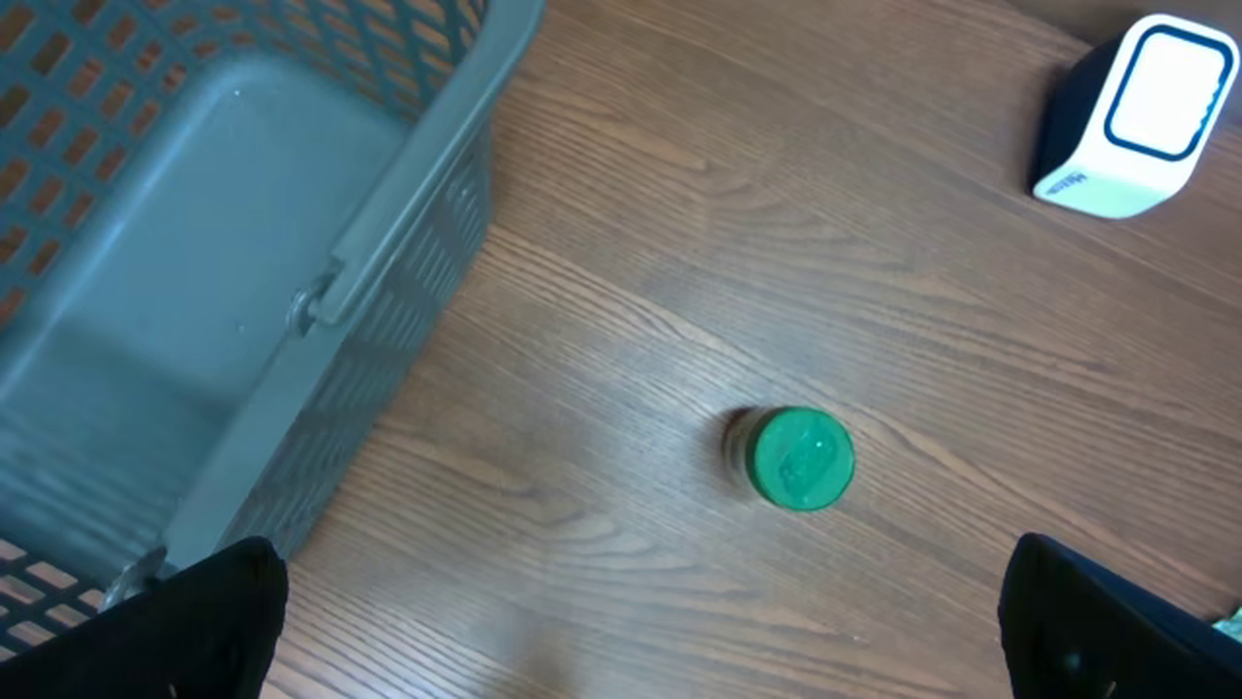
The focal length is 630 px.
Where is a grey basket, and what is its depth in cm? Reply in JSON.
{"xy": [247, 136], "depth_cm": 46.8}
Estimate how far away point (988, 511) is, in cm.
48.8
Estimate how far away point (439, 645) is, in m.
0.445
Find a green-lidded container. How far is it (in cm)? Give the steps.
Position in the image: (786, 443)
Edges: (789, 408), (789, 509)
Apparent size = 509 − 408 = 101 px
Real size ≈ 6.3 cm
Distance from the camera = focal length × real size ÷ apparent size = 630 × 6.3 ÷ 101 = 39.3 cm
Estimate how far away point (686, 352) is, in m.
0.481
